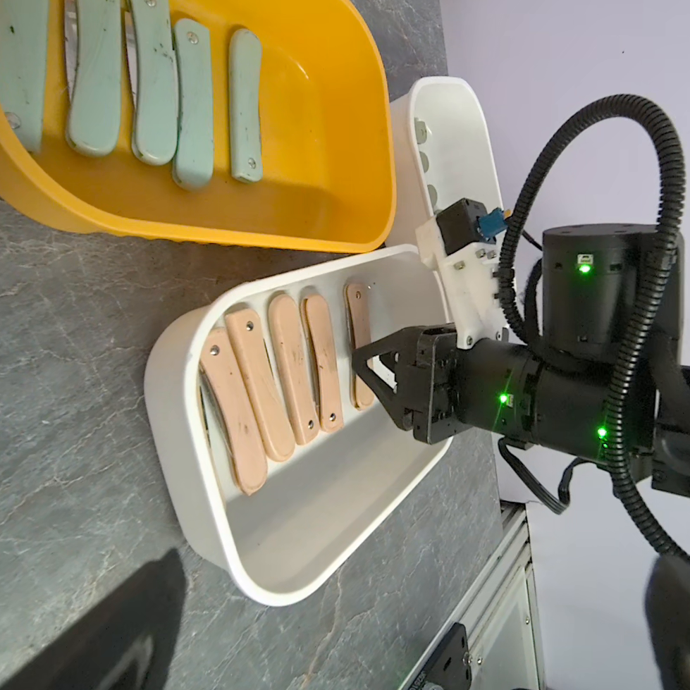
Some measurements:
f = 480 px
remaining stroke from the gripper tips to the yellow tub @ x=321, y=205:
307 mm
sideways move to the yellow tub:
left by 61 mm
